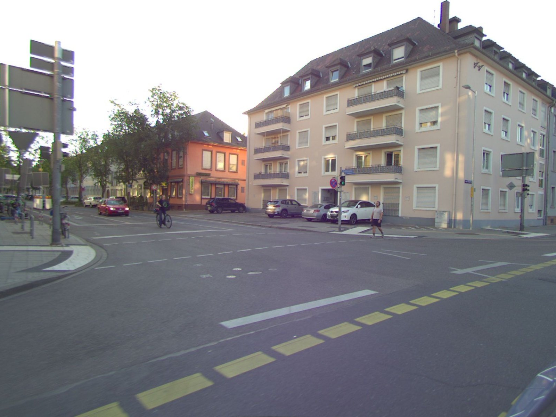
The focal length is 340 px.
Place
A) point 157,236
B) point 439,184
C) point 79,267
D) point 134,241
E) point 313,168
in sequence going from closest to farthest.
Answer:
point 79,267 < point 134,241 < point 157,236 < point 439,184 < point 313,168

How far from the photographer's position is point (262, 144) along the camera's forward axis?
37748mm

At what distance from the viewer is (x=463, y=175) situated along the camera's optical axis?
22414mm

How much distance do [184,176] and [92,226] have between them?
75.4 ft

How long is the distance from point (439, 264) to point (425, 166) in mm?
17067

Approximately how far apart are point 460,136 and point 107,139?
38742mm

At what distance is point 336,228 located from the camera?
68.6ft

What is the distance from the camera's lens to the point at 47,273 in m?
7.08

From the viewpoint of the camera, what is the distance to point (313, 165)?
32054 mm

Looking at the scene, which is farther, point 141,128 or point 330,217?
point 141,128

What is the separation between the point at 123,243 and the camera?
12.4 metres

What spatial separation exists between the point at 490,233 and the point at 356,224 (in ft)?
25.5

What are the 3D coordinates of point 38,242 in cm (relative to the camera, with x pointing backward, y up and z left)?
(-1129, -107, 795)

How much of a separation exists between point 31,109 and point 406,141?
22557mm

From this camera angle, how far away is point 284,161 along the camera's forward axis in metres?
35.2

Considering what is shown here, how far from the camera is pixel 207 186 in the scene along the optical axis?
45.8 m

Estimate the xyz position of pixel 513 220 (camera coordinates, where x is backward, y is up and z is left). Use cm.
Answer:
(-2718, -85, -1826)

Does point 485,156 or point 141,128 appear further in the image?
point 141,128

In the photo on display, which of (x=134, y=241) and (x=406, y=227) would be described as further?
(x=406, y=227)

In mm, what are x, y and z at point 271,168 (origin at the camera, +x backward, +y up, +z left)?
(-37334, 4188, 750)

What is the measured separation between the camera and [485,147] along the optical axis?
23.9 meters

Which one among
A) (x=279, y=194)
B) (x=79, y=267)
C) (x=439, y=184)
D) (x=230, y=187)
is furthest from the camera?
(x=230, y=187)

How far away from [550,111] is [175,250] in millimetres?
36826
